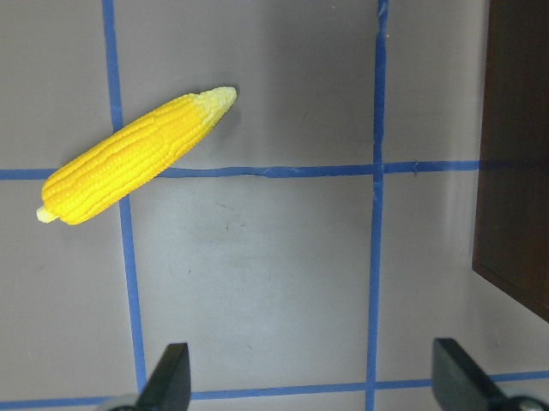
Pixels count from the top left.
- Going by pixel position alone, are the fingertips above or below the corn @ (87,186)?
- below
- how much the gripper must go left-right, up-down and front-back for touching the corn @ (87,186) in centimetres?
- 16.7 centimeters to the left, 5.6 centimeters up and 16.7 centimeters forward
